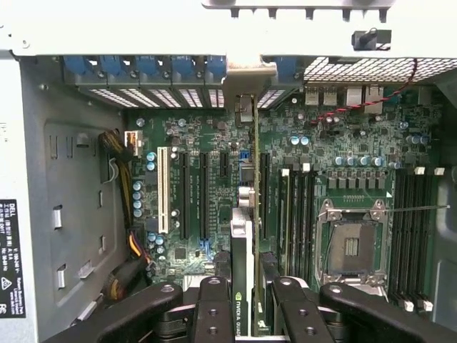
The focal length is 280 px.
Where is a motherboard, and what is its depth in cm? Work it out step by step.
Position in the image: (337, 171)
Edges: (133, 189), (434, 198)
Apparent size = √((434 − 133)² + (198 − 189)²) = 301 px
Physical size ≈ 31.6 cm
Depth = focal length × physical size / apparent size = 280 × 31.6 / 301 = 29.4 cm
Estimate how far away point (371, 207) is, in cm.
29.5
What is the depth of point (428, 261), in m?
0.303
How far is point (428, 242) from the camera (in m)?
0.300
